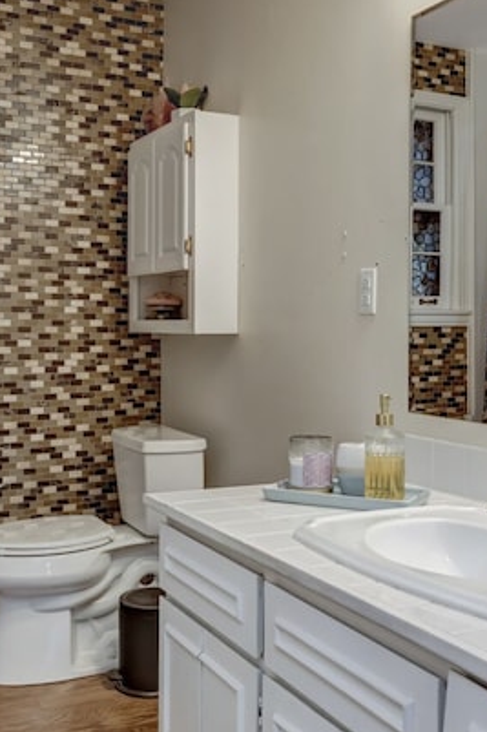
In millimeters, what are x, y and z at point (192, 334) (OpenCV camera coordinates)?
(-181, -110, 3195)

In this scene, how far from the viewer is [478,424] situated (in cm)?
199

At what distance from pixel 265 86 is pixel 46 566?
1.67 meters

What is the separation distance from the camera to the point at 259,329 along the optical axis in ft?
9.58

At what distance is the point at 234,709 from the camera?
5.60ft

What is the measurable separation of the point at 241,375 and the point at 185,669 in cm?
127

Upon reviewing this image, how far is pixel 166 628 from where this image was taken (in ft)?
6.68

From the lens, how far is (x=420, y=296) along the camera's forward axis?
213 cm

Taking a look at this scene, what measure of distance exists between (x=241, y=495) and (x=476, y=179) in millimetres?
855

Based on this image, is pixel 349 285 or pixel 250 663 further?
pixel 349 285

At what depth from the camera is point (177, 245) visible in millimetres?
3060

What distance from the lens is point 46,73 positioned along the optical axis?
345cm

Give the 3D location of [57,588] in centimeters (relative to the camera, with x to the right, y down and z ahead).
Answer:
(-61, 72, 297)

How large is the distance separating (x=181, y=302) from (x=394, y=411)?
121 centimetres

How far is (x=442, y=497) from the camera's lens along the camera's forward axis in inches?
78.5

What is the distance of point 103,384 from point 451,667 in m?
2.61

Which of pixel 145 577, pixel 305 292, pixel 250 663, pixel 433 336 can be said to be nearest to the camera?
pixel 250 663

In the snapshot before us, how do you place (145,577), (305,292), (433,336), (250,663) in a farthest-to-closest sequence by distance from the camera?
(145,577)
(305,292)
(433,336)
(250,663)

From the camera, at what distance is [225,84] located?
10.2ft

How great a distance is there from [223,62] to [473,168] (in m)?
1.43

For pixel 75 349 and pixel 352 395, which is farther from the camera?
pixel 75 349

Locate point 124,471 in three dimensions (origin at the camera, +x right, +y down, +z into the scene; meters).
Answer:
(-0.44, 0.39, 3.36)

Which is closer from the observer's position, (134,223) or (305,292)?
(305,292)
